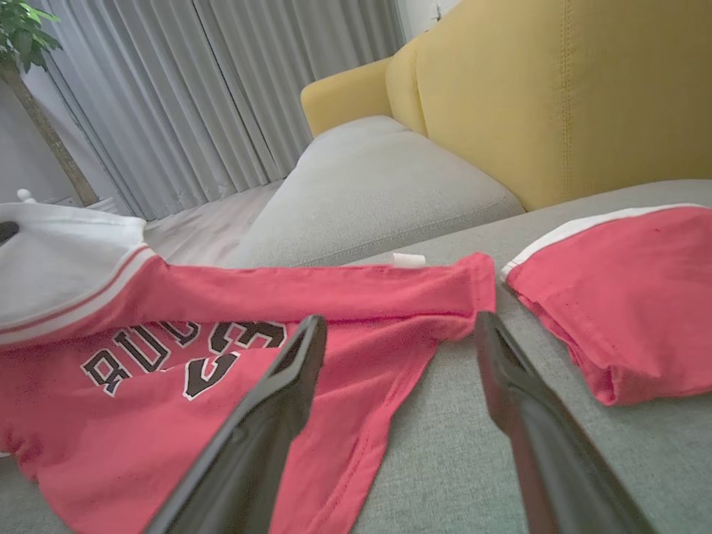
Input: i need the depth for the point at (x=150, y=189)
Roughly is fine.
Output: 376 cm.
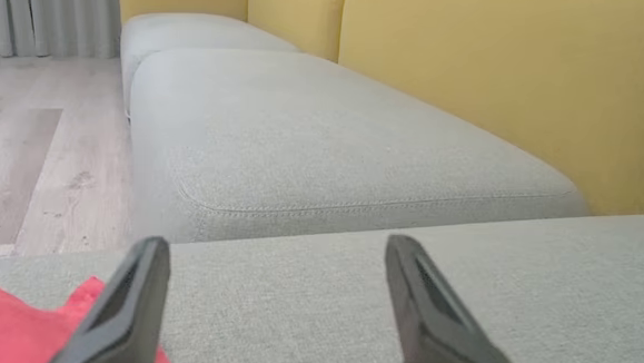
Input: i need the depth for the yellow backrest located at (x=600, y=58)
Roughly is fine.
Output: 80 cm.
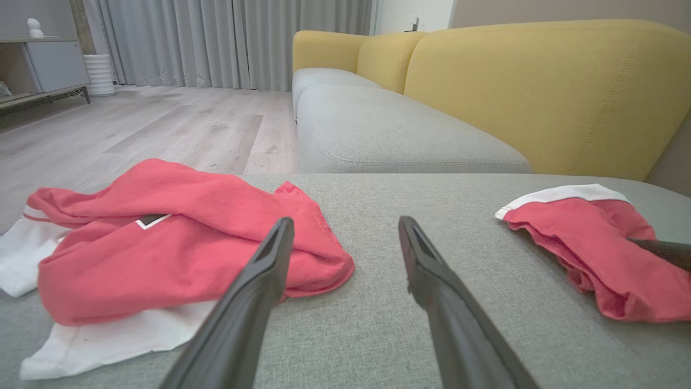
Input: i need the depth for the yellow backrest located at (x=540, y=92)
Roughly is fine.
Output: 70 cm.
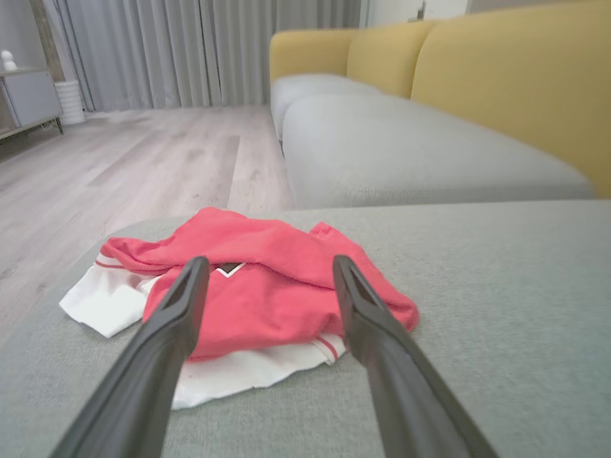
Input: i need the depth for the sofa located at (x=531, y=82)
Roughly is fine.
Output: 89 cm.
